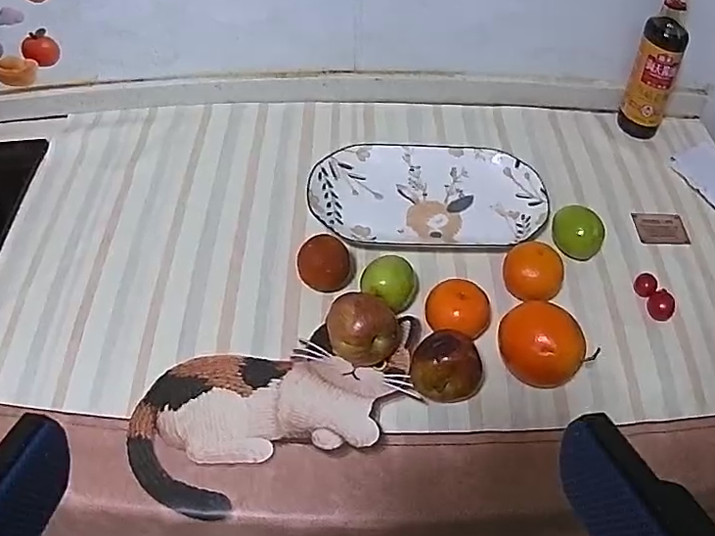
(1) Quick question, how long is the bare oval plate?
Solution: 27.7 cm
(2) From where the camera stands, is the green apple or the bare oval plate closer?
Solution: the green apple
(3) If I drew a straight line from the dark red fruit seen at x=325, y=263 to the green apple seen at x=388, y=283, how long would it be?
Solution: 6.6 cm
